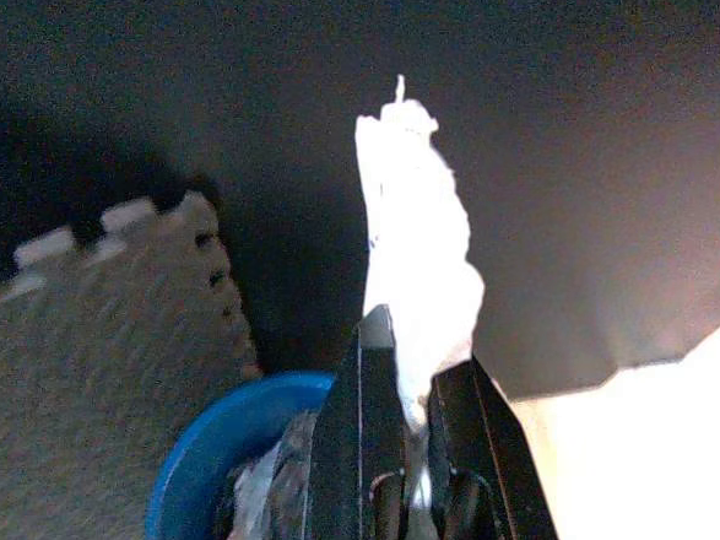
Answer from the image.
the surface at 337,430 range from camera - 8cm
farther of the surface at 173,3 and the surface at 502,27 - the surface at 502,27
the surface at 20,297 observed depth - 30cm
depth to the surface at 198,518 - 53cm
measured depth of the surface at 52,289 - 31cm
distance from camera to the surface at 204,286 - 39cm
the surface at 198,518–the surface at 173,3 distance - 49cm
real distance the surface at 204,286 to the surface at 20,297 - 12cm
